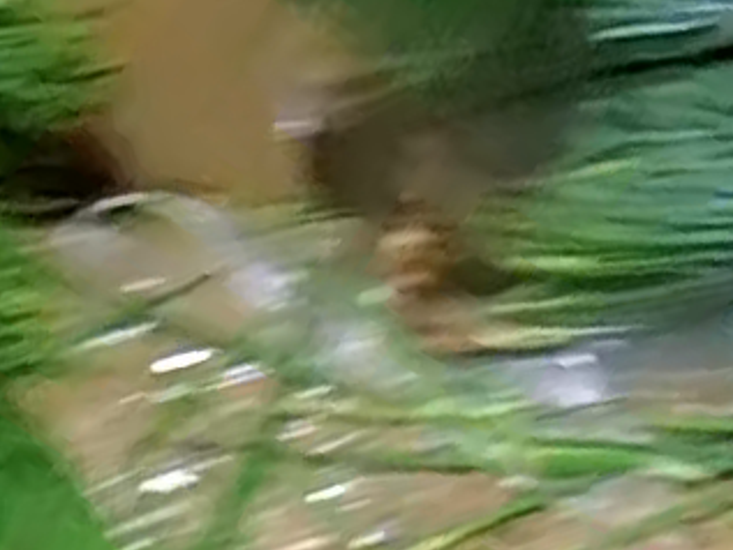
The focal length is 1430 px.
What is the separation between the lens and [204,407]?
1.068 metres

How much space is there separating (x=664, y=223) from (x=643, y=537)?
0.700 ft

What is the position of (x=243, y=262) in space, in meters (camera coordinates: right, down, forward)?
(-0.095, -0.010, 1.160)

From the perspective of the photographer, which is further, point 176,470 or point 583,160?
point 176,470

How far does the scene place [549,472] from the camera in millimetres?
978

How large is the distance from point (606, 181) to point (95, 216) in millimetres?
436

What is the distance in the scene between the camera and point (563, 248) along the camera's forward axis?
945 millimetres

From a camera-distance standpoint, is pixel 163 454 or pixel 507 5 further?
pixel 163 454

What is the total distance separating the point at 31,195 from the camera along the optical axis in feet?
3.767

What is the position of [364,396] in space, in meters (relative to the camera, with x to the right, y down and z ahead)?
(-0.001, 0.089, 1.051)

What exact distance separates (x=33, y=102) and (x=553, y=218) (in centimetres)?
35.9

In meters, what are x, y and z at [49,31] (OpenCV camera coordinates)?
(-0.208, -0.162, 1.003)

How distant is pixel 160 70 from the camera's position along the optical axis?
3.648 feet

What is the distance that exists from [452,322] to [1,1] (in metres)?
0.367

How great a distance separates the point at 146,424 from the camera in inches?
42.13

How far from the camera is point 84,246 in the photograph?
1.167m

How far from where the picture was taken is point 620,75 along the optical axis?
0.926m

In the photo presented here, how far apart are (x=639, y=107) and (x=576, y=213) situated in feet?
0.267

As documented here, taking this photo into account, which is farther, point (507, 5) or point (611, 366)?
point (611, 366)

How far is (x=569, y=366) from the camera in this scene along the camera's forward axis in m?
1.014

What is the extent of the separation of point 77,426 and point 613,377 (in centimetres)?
39.8
